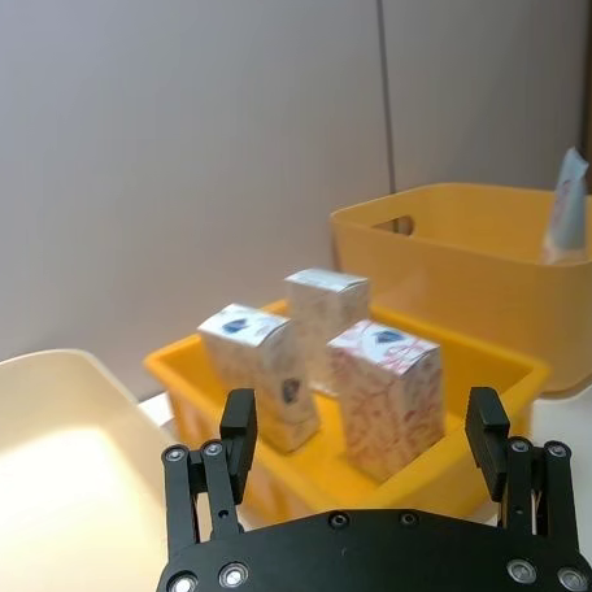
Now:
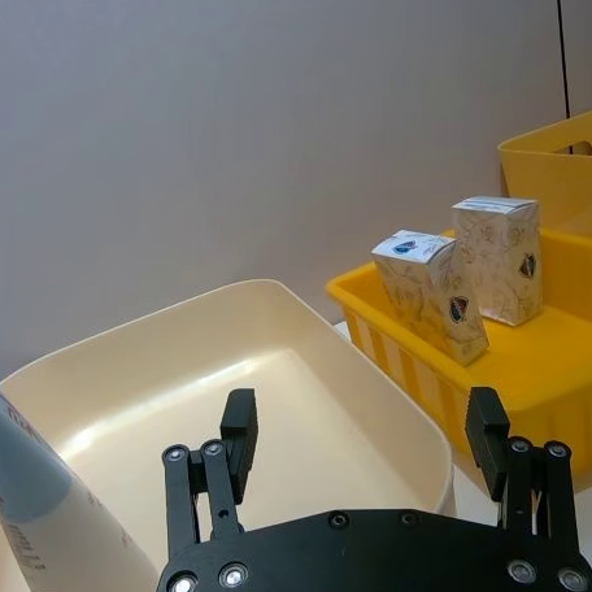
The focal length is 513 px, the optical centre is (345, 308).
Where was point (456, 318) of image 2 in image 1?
[288, 401]
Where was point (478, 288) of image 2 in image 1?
[310, 362]
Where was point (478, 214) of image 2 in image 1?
[311, 290]
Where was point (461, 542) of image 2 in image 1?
on the gripper
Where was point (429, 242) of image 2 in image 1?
[261, 321]
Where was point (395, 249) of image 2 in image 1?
[225, 327]
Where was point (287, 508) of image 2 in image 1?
out of view
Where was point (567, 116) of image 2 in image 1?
[393, 188]
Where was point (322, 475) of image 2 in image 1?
out of view
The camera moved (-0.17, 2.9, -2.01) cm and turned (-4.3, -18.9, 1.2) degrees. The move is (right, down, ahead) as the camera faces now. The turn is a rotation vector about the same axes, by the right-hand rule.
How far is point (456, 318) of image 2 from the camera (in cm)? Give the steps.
In image 1: (288, 401)
Lens distortion: small
With the camera's turn undone = (288, 401) rotated by (4.3, 18.9, -1.2) degrees = (461, 362)
Parallax in y = 362 - 318 = 44 px
Pixels from centre = 362 - 308 = 54 px
Depth = (focal length · move down - pixels from centre · move ahead) / parallax = (513 · 2.9 - 54 · (-2.01)) / 44 = (1487.7 - (-108.54)) / 44 = 1596.24 / 44 = 36.3 cm
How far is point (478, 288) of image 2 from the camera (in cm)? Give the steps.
In image 1: (310, 362)
Lens distortion: small
With the camera's turn undone = (310, 362) rotated by (4.3, 18.9, -1.2) degrees = (483, 323)
Parallax in y = 323 - 288 = 35 px
Pixels from centre = 323 - 308 = 15 px
Depth = (focal length · move down - pixels from centre · move ahead) / parallax = (513 · 2.9 - 15 · (-2.01)) / 35 = (1487.7 - (-30.15)) / 35 = 1517.85 / 35 = 43.4 cm
